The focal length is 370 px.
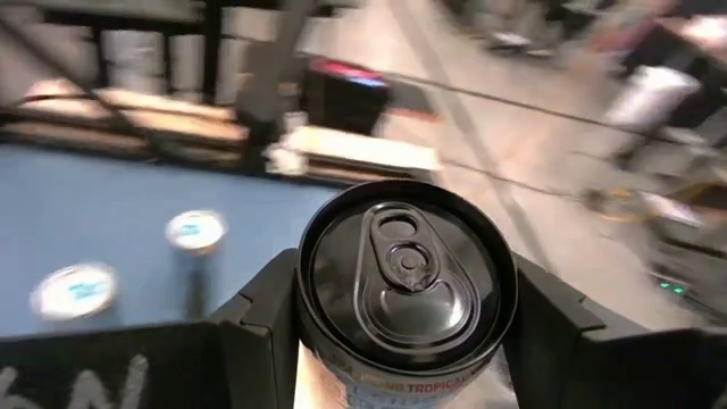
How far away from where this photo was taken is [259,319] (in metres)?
0.068

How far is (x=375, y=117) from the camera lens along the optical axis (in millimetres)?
2041

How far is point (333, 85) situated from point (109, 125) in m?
1.421

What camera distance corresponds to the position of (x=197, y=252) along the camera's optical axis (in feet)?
1.279

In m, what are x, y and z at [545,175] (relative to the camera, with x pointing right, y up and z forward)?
(1.343, 0.230, 2.748)

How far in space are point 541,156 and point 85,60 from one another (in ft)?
9.663

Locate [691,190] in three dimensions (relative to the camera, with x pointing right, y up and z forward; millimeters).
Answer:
(2485, 123, 2793)

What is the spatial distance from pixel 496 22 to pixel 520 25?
0.275m

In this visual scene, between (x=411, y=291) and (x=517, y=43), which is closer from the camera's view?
(x=411, y=291)

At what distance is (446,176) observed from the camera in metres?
2.341

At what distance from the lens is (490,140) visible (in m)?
2.802

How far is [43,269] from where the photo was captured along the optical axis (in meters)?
0.436

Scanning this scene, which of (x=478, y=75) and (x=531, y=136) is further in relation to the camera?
(x=478, y=75)

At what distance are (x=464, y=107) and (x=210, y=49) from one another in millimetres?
2515

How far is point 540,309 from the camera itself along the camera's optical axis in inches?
3.19

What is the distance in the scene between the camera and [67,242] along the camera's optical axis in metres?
0.467

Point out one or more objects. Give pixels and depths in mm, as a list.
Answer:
- slim black-topped beverage can [400,273]: 91 mm

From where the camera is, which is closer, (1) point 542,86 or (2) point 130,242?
(2) point 130,242
